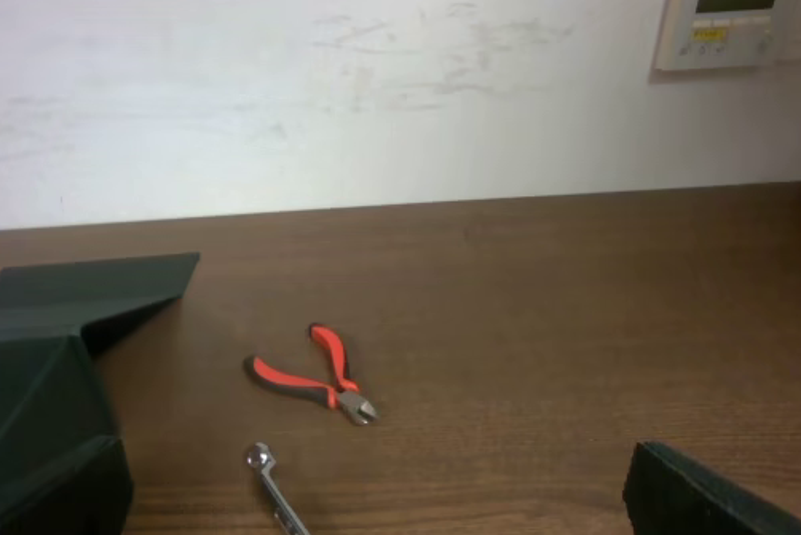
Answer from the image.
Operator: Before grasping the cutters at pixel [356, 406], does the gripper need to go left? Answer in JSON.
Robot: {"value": true}
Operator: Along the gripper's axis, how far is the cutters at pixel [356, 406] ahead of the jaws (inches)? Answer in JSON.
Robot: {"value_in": 7.8}
